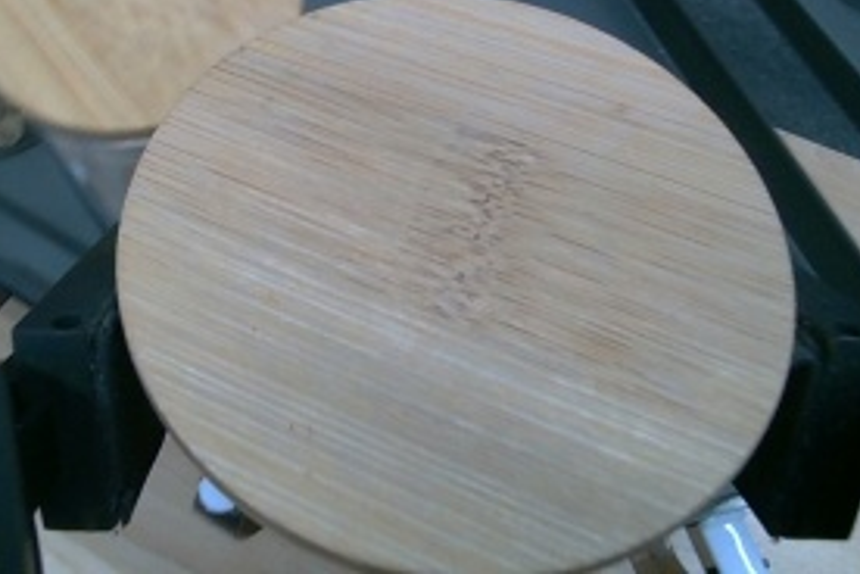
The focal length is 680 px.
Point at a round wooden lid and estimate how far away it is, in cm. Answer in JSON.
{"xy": [456, 276], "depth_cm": 6.6}
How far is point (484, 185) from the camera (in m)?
0.07
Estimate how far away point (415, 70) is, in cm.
7.7
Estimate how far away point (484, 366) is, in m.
0.06
